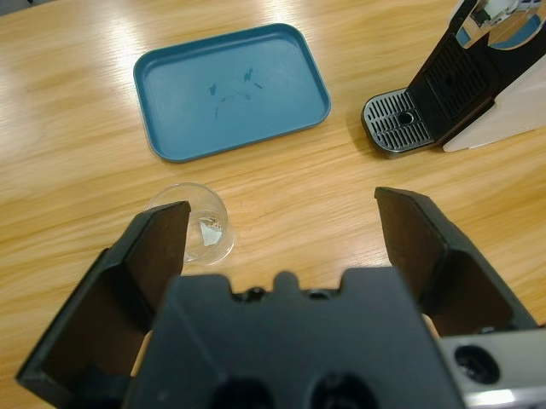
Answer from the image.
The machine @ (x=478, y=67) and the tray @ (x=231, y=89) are 277 mm apart.
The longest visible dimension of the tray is 242 mm.
